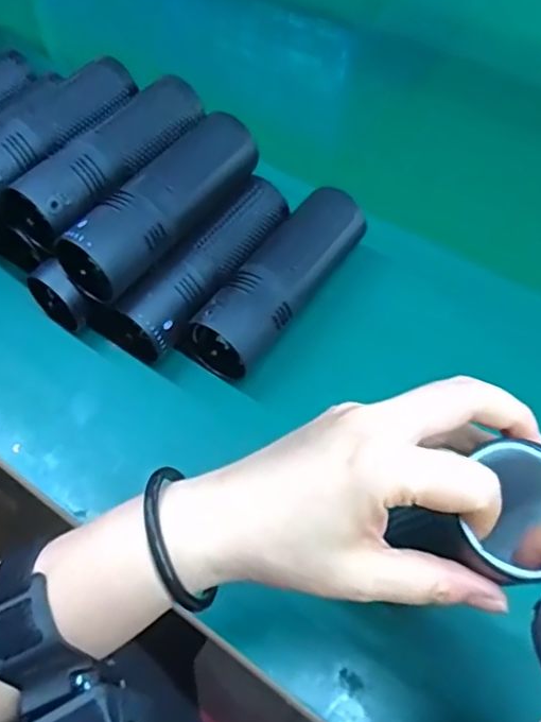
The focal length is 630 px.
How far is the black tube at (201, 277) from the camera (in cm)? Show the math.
Opposite edges: (120, 346), (283, 198)
Actual size ≈ 16.2 cm
Apparent size = √((283 − 120)² + (346 − 198)²) = 220 px
Depth = focal length × actual size / apparent size = 630 × 16.2 / 220 = 46.4 cm
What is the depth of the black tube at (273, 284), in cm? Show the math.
Opposite edges: (353, 200), (200, 364)
Actual size ≈ 16.4 cm
Apparent size = √((353 − 200)² + (364 − 200)²) = 224 px
Depth = focal length × actual size / apparent size = 630 × 16.4 / 224 = 46.1 cm
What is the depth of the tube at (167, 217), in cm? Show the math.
Opposite edges: (71, 281), (248, 129)
Actual size ≈ 16.5 cm
Apparent size = √((248 − 71)² + (281 − 129)²) = 233 px
Depth = focal length × actual size / apparent size = 630 × 16.5 / 233 = 44.6 cm
